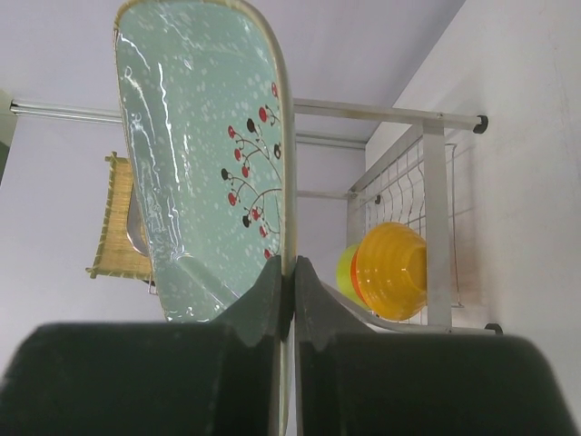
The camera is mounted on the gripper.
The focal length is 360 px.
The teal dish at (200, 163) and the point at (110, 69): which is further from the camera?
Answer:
point at (110, 69)
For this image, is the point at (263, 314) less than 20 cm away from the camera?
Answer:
Yes
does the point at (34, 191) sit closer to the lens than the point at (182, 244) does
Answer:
No
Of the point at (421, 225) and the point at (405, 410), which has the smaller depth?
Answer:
point at (405, 410)
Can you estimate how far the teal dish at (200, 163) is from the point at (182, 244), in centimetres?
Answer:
5.8
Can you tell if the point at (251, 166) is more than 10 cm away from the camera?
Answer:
Yes
